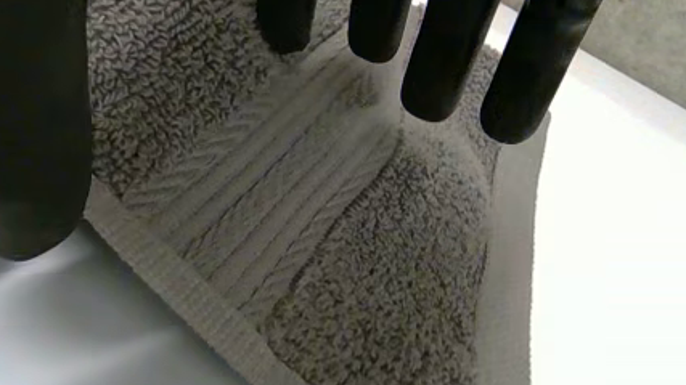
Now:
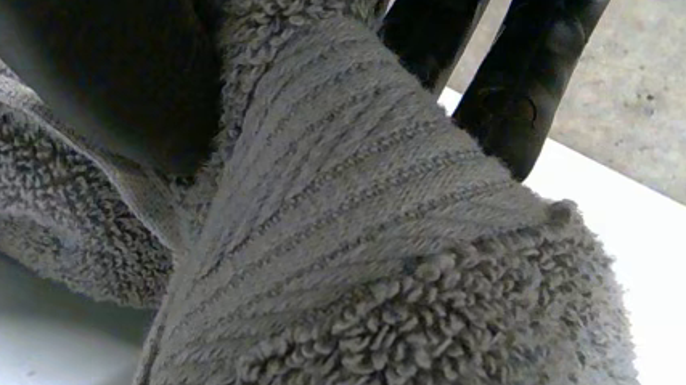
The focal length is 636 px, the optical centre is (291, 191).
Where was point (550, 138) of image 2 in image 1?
[622, 75]
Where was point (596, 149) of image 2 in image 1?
[674, 88]
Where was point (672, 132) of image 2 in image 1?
out of view
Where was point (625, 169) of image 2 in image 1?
out of view
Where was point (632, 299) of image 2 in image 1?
out of view
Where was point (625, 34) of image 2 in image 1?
out of view
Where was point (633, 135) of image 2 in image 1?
out of view
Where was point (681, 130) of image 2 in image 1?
out of view
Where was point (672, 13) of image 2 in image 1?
out of view
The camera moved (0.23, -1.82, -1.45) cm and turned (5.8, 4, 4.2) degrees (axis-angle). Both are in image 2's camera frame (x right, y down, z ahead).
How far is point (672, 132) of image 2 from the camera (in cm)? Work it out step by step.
In image 1: out of view, so can't triangulate
Depth by eye ≈ 59.9 cm
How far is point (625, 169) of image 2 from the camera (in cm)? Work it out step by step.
In image 1: out of view, so can't triangulate
Depth by eye ≈ 62.5 cm
